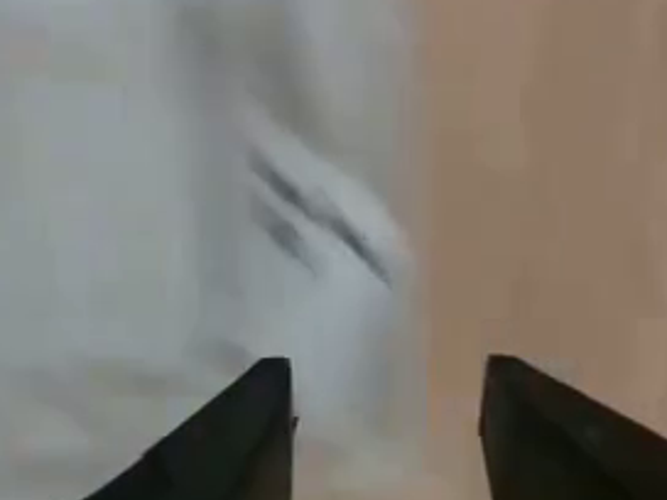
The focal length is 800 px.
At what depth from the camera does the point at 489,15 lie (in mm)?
165

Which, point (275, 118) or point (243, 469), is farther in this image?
point (275, 118)

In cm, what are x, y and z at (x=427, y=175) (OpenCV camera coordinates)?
(1.9, -1.5, 16.5)

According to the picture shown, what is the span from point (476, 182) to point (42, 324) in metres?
0.092

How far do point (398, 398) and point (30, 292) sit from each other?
77 millimetres

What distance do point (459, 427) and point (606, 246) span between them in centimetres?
5.1

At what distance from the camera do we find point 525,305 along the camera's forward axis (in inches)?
6.84

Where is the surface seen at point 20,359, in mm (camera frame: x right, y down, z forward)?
(-60, 21, 148)

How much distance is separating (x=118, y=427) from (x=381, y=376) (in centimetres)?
5.4

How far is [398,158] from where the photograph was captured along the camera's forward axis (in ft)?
0.536

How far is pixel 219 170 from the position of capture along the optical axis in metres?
0.154

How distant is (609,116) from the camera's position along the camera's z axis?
0.174m

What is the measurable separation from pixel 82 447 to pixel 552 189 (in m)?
0.111

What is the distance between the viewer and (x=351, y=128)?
16.0cm

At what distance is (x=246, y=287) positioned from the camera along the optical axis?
0.158 metres

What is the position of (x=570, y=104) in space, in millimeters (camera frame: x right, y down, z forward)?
(50, -31, 172)

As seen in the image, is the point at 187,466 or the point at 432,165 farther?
the point at 432,165

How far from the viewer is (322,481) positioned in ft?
0.543

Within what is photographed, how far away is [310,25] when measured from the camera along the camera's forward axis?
0.513 feet

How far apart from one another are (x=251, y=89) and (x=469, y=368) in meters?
0.074
